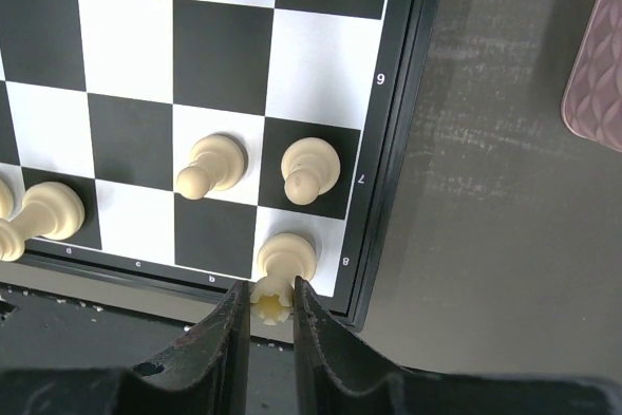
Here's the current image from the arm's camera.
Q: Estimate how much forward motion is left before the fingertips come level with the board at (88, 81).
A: about 6.5 cm
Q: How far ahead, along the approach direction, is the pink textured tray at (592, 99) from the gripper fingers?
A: about 3.5 cm
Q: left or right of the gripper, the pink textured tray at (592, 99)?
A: right
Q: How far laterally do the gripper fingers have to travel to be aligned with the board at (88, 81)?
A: left: 7.1 cm
